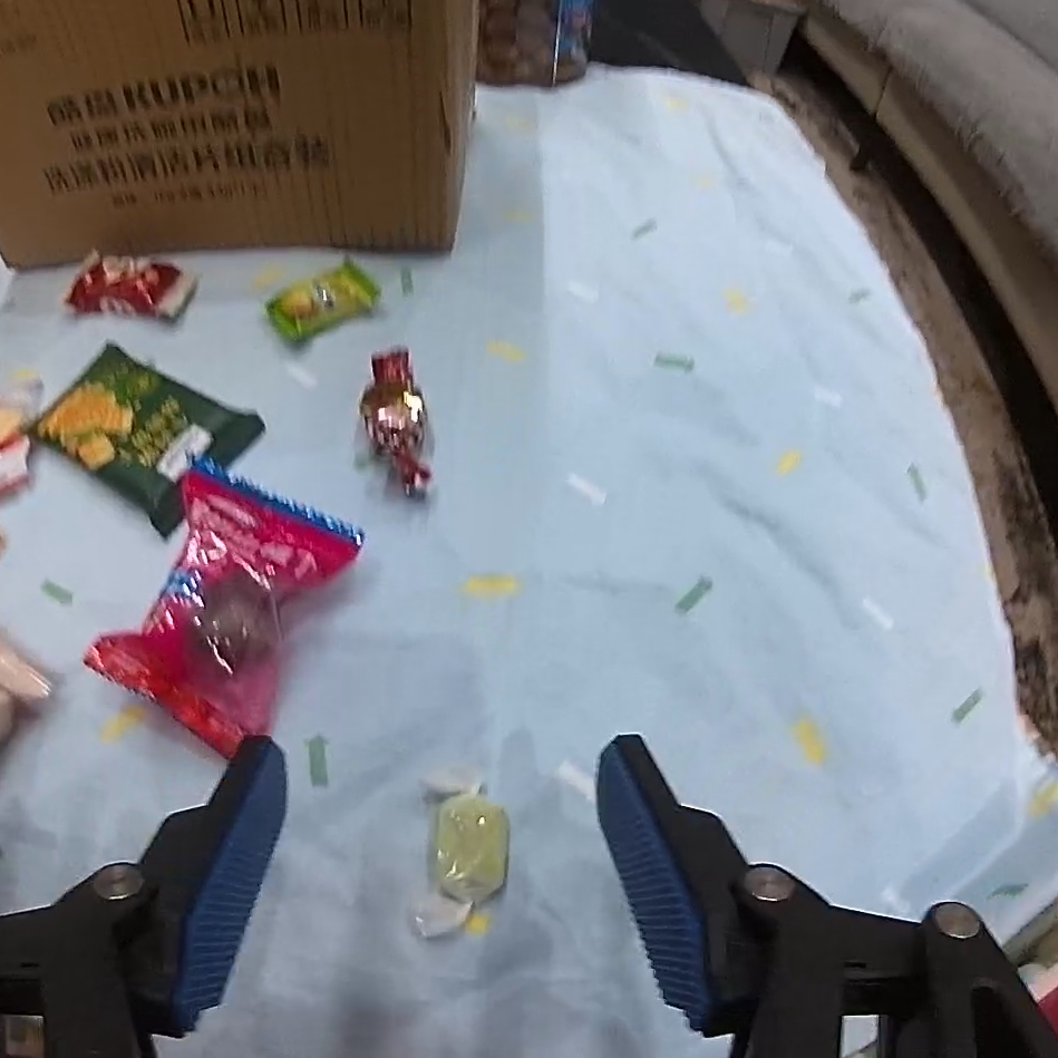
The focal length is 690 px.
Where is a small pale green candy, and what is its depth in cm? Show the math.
Pixel: (472, 830)
Opposite edges: (433, 846), (507, 850)
Apparent span = sqrt((507 - 433)^2 + (850 - 846)^2) = 74 px
Physical span ≈ 1.9 cm
Distance from the camera = focal length * physical span / apparent span = 690 * 1.9 / 74 = 17.7 cm
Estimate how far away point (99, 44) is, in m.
0.18
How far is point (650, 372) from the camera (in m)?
0.24
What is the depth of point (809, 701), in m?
0.18
